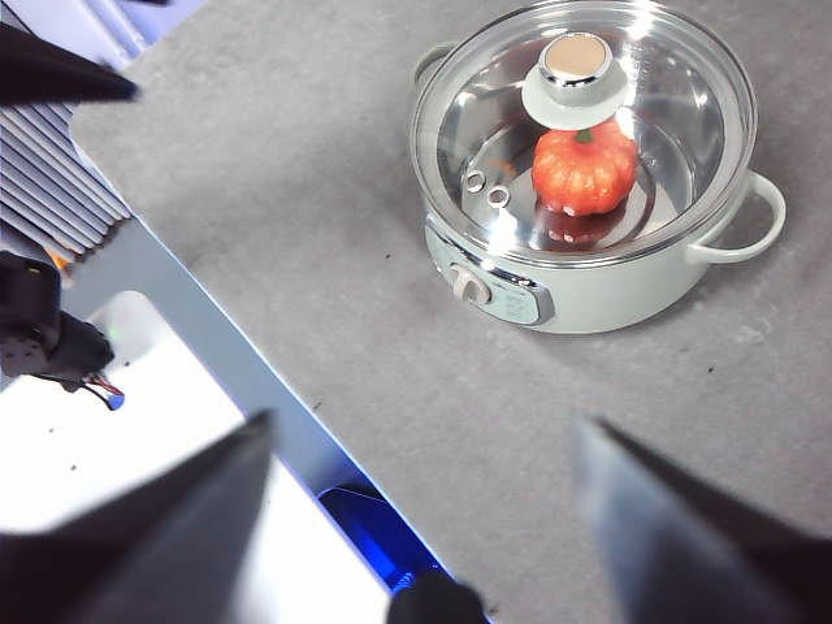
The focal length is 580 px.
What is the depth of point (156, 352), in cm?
57.6
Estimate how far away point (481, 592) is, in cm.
43.4
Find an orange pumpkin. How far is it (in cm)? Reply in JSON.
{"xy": [583, 167], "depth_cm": 44.8}
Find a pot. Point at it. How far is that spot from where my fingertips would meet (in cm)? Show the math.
Where the fingertips would meet: pixel (425, 423), depth ≈ 13.4 cm
Pot: pixel (590, 280), depth ≈ 39.3 cm
Ahead = object depth - fingertip depth = 39.3 - 13.4 = 25.9 cm
Right of the fingertips ≈ 11.0 cm
Down from the fingertips ≈ -4.6 cm
Distance = √(ahead² + right² + down²) = √(25.9² + 11.0² + (-4.6)²) = 28.5 cm
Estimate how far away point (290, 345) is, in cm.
55.1
